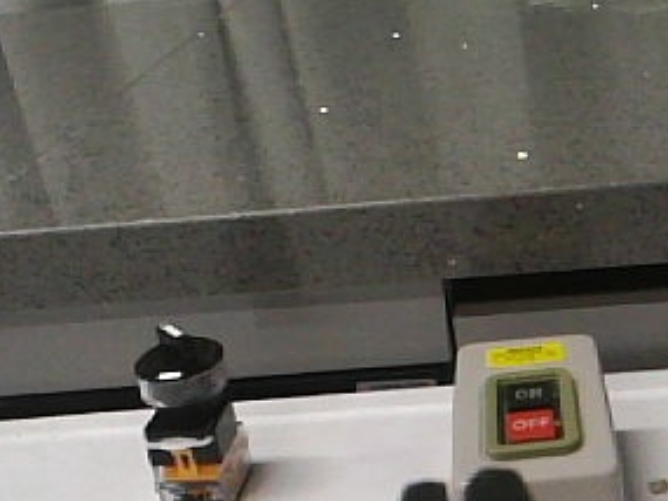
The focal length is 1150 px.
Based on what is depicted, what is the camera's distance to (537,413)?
0.41 meters

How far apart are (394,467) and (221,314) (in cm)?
11.7

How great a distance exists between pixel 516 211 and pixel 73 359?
0.748ft

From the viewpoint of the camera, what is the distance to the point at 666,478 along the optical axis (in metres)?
0.45

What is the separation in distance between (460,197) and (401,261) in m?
0.04

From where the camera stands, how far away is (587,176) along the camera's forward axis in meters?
0.51

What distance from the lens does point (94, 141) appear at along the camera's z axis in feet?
2.21

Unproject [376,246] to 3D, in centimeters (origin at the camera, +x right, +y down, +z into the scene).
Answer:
(1.9, -0.2, 51.5)

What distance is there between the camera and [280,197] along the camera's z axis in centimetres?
53.5

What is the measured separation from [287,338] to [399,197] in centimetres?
9.3

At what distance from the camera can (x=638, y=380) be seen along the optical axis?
0.52 metres

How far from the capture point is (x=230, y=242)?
0.52 m

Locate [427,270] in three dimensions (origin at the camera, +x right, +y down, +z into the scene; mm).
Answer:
(42, 9, 516)

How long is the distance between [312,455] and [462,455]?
0.417 ft

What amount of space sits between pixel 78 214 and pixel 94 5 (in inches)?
24.91

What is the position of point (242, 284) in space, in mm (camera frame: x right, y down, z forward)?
(-41, 15, 532)

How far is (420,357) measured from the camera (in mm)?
552

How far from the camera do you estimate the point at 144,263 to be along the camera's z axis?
0.53 m
